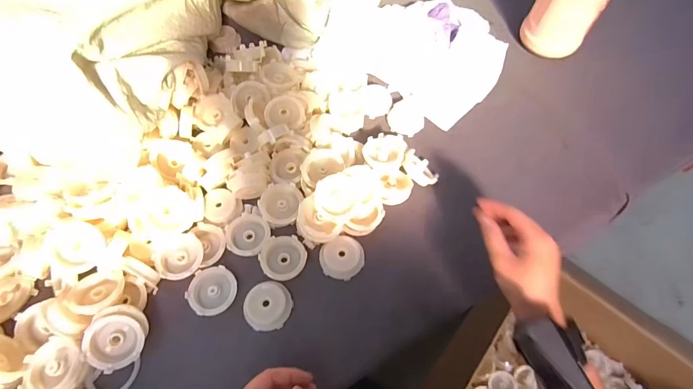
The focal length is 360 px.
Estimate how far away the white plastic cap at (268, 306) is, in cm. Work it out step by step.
Edges: (268, 280), (268, 331)
Physical span ≈ 5.8 cm
Span in pixels = 331 - 280 = 51 px
Depth = focal length · physical span / span in pixels = 360 · 5.8 / 51 = 40.9 cm
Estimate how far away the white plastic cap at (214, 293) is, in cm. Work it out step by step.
Edges: (184, 292), (237, 292)
Physical span ≈ 6.0 cm
Span in pixels = 237 - 184 = 53 px
Depth = focal length · physical span / span in pixels = 360 · 6.0 / 53 = 40.8 cm
